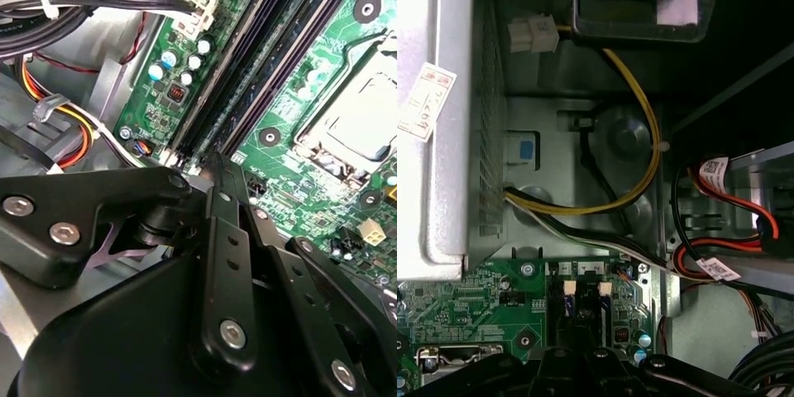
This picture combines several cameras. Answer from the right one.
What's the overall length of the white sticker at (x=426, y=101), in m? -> ~0.014 meters
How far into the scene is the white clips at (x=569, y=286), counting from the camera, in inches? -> ~7.5 inches
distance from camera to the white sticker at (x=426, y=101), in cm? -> ~6.4 centimeters
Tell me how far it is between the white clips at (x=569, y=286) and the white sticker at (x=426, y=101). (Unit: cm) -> ~14.8 centimeters
